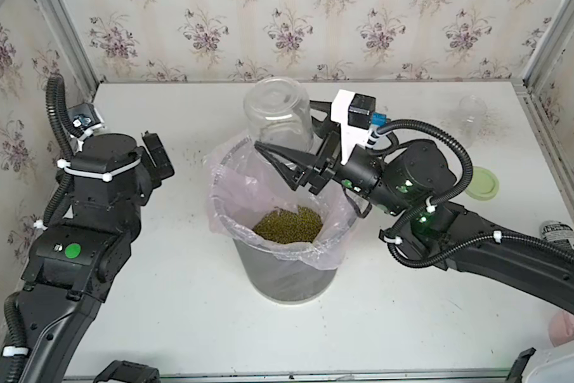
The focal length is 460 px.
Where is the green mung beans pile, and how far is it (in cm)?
(299, 224), 92.5 cm
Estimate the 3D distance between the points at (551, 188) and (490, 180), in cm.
13.9
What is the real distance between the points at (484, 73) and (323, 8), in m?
0.503
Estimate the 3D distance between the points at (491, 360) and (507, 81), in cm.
74.2
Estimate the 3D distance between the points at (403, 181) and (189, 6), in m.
0.765
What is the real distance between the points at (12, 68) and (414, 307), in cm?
92.0
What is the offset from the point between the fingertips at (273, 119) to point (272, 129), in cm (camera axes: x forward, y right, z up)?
4.0, -0.4, -1.4
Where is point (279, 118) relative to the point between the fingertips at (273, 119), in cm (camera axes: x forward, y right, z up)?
-6.0, 1.0, 0.1
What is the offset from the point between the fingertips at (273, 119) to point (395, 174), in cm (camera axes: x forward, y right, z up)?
-6.6, 14.7, -6.6
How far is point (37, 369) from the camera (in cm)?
41.1
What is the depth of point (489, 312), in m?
0.858
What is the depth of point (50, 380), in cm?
47.5
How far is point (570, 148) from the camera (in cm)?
115.2
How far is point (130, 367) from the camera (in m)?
0.679
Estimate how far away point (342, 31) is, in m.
1.163
